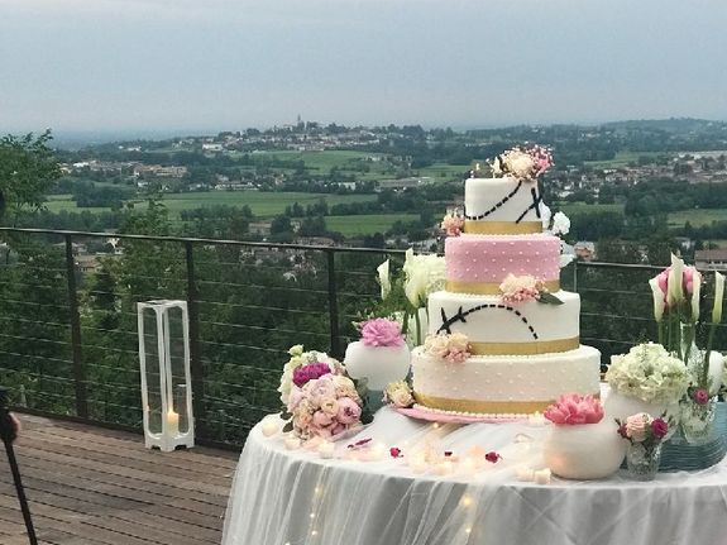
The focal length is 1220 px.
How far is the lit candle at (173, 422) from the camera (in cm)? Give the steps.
Endpoints: (172, 409), (172, 436)
True size ≈ 13.5 cm
Size in pixels = 436 - 409 = 27 px
Distance = focal length * true size / size in pixels = 1220 * 13.5 / 27 = 610.0 cm
